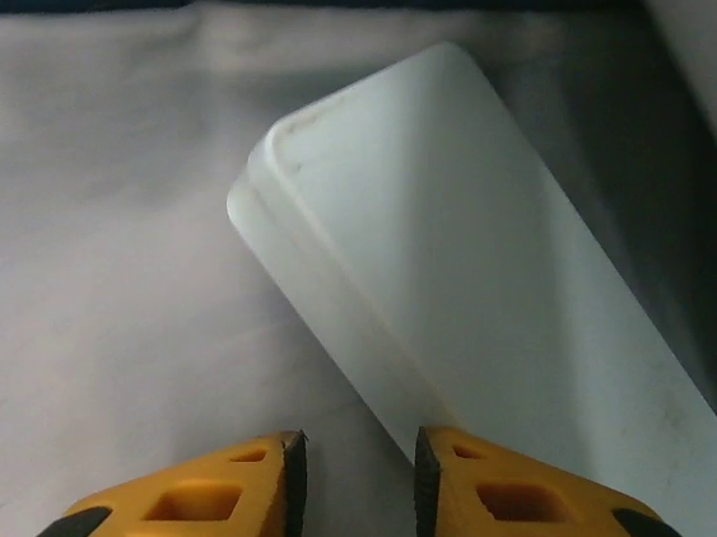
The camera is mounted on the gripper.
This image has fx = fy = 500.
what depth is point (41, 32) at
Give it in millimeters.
104 mm

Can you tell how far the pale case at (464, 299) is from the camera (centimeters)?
10.1 cm

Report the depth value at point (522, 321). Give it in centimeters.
10.8 cm

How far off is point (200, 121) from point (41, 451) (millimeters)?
73 mm

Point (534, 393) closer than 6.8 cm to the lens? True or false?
False

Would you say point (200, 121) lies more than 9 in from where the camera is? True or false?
False

